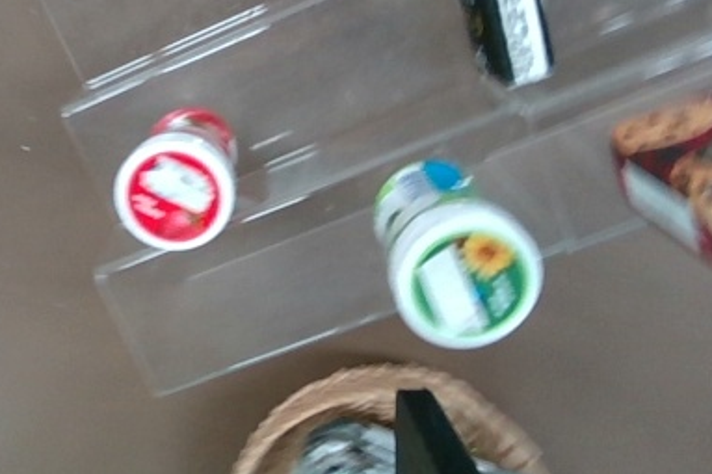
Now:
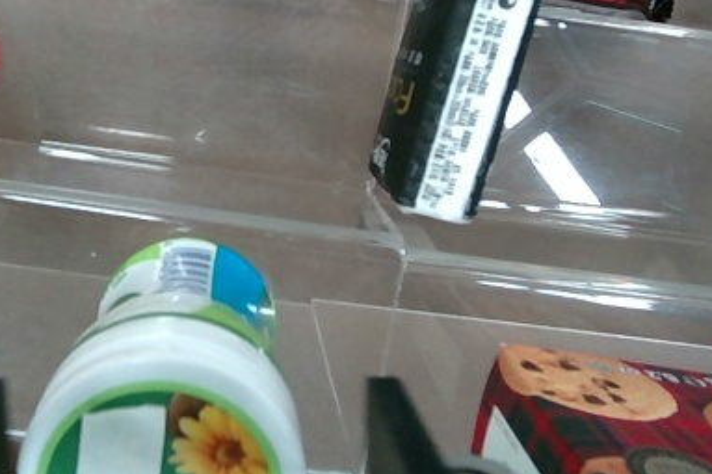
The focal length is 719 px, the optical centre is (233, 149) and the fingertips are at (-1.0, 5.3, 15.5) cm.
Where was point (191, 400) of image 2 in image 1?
[458, 240]
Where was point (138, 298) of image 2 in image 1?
[402, 212]
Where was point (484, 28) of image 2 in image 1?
out of view
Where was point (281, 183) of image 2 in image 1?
[429, 105]
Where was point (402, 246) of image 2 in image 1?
[522, 105]
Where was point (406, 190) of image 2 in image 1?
[506, 76]
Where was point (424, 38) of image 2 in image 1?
out of view
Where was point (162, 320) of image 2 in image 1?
[422, 215]
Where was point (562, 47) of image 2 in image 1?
out of view
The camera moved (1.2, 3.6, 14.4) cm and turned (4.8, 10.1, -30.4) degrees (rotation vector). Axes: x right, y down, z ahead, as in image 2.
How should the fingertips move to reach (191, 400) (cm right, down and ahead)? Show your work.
In image 1: (458, 240)
Lens distortion: small
Corrected for the turn = (458, 240) rotated by (-4.8, -10.1, 30.4) degrees = (243, 364)
Disparity in x = 243 - 191 = 52 px
Pixels from centre = 243 - 233 = 10 px
Depth = (focal length · move right - pixels from centre · move ahead) / disparity = (719 · 1.2 - 10 · 14.4) / 52 = (862.8 - 144) / 52 = 718.8 / 52 = 13.8 cm
Right of the camera = (x - centre x) · depth / focal length = (191 - 233) · 13.8 / 719 = -0.8 cm
Down from the camera = (y - centre y) · depth / focal length = (400 - 149) · 13.8 / 719 = 4.8 cm
Offset = (right, down, depth) - fingertips = (-0.8, 4.8, 13.8) - (-1.0, 5.3, 15.5) = (0.2, -0.5, -1.7) cm
Is that point where the fingertips would close? yes
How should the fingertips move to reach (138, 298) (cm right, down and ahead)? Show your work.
In image 1: (402, 212)
Lens distortion: small
Corrected for the turn = (402, 212) rotated by (-4.8, -10.1, 30.4) degrees = (210, 313)
Disparity in x = 210 - 138 = 72 px
Pixels from centre = 210 - 233 = -23 px
Depth = (focal length · move right - pixels from centre · move ahead) / disparity = (719 · 1.2 - (-23) · 14.4) / 72 = (862.8 - (-331.2)) / 72 = 1194 / 72 = 16.6 cm
Right of the camera = (x - centre x) · depth / focal length = (138 - 233) · 16.6 / 719 = -2.2 cm
Down from the camera = (y - centre y) · depth / focal length = (298 - 149) · 16.6 / 719 = 3.4 cm
Offset = (right, down, depth) - fingertips = (-2.2, 3.4, 16.6) - (-1.0, 5.3, 15.5) = (-1.2, -1.9, 1.1) cm
Is that point where the fingertips would close? maybe
